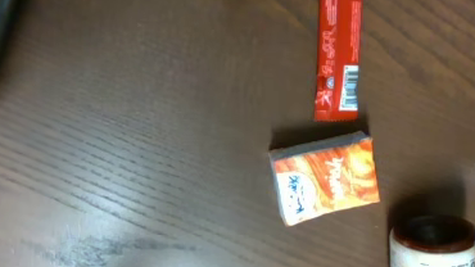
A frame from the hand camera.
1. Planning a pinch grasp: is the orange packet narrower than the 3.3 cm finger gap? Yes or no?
no
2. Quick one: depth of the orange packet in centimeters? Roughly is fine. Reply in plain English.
Estimated at 29 cm.
